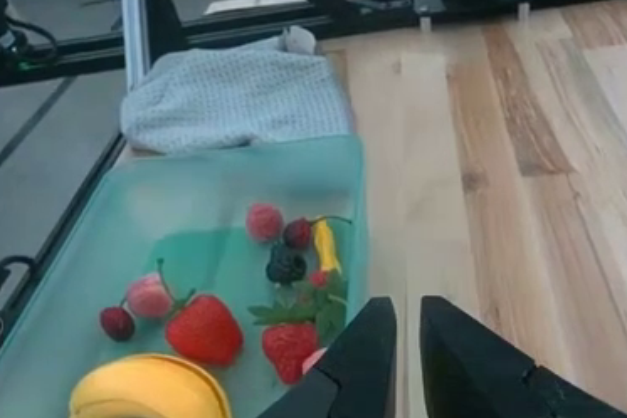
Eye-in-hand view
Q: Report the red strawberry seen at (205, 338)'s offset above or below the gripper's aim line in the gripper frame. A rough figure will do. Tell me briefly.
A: It's 12 centimetres down in the gripper's frame.
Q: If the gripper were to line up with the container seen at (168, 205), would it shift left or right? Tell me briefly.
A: I'd say left.
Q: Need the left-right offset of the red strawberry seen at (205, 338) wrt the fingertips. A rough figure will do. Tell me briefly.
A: It comes to 10 centimetres left.
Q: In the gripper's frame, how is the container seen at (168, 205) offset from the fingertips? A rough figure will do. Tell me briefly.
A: Go 15 centimetres left, 8 centimetres down and 30 centimetres forward.
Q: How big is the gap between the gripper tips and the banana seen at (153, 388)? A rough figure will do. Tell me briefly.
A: My estimate: 23 centimetres.
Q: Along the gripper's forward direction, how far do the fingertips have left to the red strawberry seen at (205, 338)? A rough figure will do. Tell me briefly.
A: Approximately 18 centimetres.
